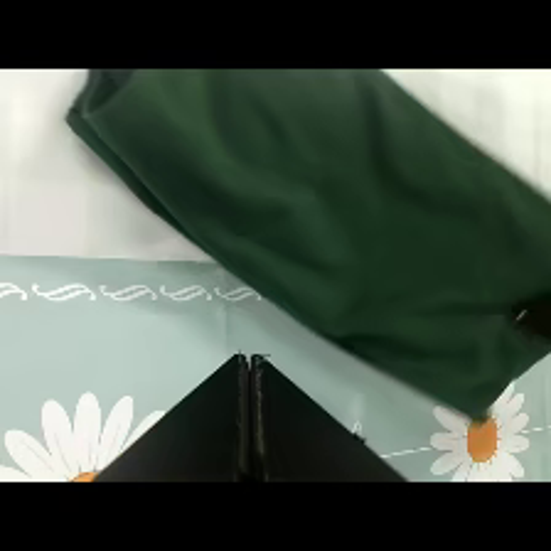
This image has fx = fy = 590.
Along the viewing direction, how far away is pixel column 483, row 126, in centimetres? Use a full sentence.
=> The distance between the lens and pixel column 483, row 126 is 46.3 centimetres.
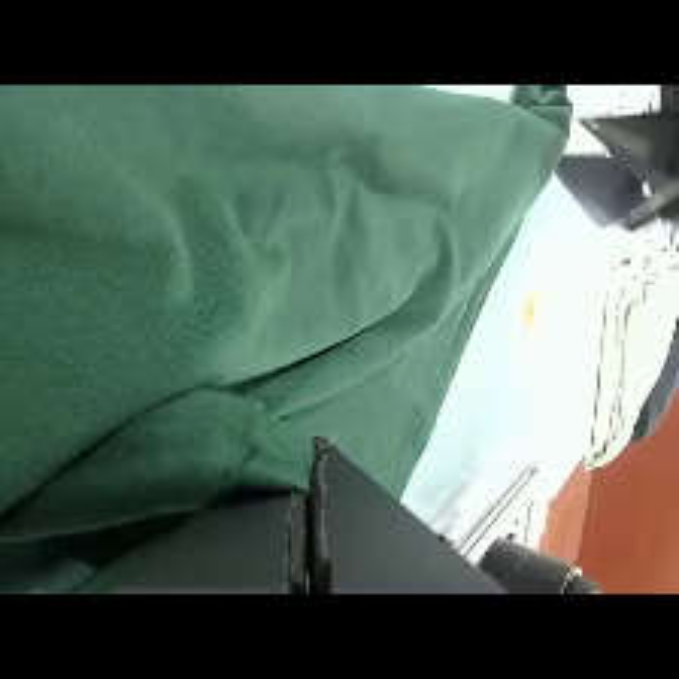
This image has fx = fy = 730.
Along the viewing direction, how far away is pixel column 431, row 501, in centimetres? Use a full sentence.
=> The distance between the lens and pixel column 431, row 501 is 48.5 centimetres.
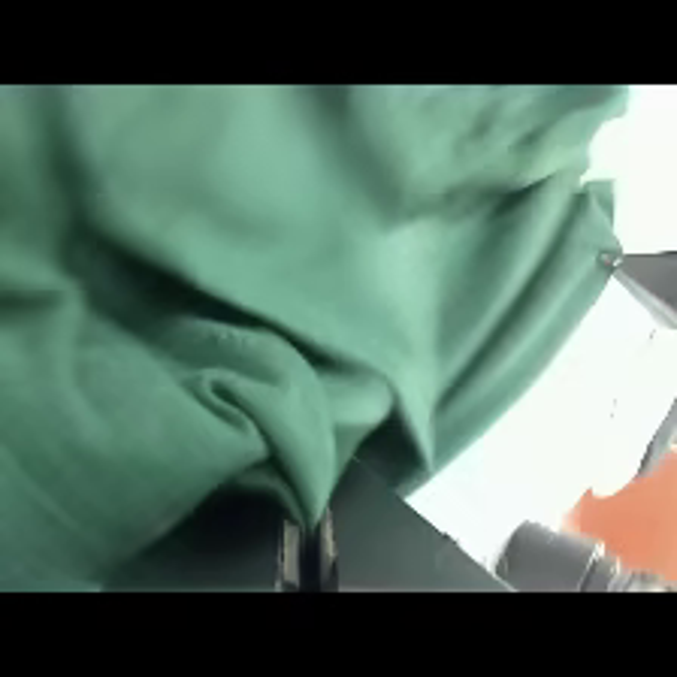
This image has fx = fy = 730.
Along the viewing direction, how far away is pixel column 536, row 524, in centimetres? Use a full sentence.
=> The distance between the lens and pixel column 536, row 524 is 68.4 centimetres.
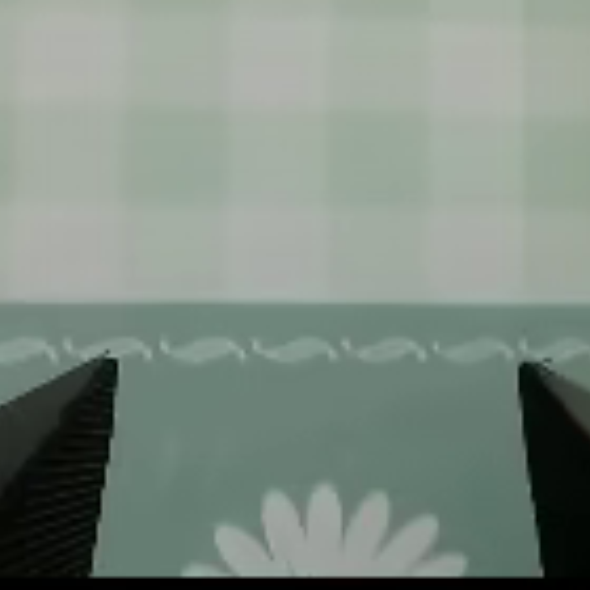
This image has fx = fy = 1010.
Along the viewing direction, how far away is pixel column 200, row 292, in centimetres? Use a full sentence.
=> The distance between the lens and pixel column 200, row 292 is 37.5 centimetres.
